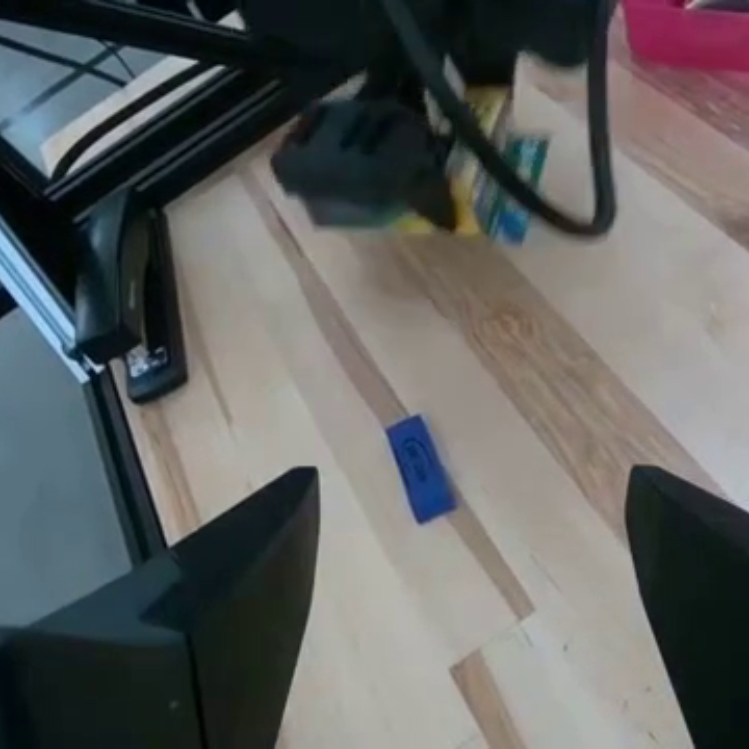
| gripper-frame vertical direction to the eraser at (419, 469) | down |
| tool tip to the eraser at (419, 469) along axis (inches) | 7.2 |
